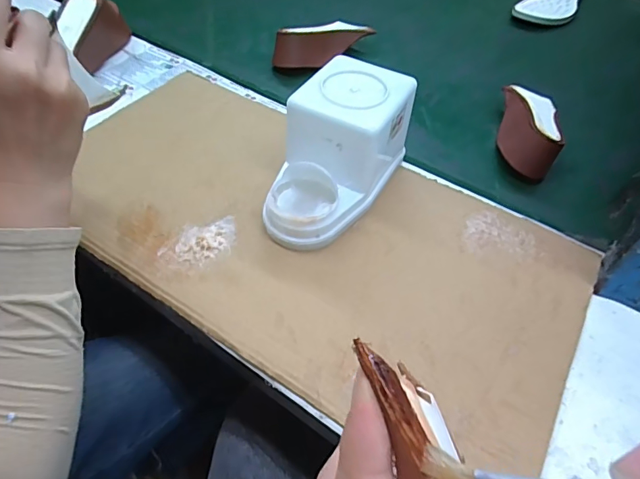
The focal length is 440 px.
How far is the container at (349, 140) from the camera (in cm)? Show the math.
Edge pixels: (354, 58), (310, 249)
Real size ≈ 19.9 cm
Size in pixels = √((354 − 310)² + (249 − 58)²) = 196 px
Depth = focal length × real size ÷ size in pixels = 440 × 19.9 ÷ 196 = 44.7 cm
